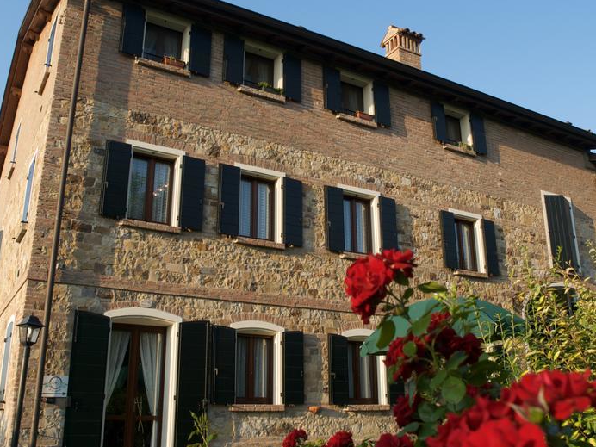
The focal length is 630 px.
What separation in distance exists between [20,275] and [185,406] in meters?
3.35

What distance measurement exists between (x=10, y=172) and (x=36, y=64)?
9.38 feet

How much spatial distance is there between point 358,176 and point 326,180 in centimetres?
79

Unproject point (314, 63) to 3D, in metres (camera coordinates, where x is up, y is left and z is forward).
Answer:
(3.32, -0.35, 12.93)

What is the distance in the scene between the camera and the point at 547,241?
15.0 m

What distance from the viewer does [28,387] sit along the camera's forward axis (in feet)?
28.1

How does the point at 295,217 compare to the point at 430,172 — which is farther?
the point at 430,172

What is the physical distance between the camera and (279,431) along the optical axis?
33.1 feet

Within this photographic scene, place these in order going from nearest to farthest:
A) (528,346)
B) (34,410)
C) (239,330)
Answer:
(528,346) < (34,410) < (239,330)

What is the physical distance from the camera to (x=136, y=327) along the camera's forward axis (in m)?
9.78

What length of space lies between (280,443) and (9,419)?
13.1ft

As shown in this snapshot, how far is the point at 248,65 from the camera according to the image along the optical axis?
1238cm

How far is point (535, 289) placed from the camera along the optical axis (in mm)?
4331

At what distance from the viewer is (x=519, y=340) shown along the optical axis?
431 cm

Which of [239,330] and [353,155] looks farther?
[353,155]

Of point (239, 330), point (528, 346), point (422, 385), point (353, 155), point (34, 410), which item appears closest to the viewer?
point (422, 385)

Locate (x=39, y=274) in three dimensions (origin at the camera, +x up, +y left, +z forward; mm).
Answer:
(-719, 3663, 9016)

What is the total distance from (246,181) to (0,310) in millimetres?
5412

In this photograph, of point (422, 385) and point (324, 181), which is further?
point (324, 181)

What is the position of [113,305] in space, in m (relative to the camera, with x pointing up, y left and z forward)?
(-1.22, 2.75, 9.44)

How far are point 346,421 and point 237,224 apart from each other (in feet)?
12.8

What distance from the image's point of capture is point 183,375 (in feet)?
31.2

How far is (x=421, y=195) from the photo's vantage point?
13.3m
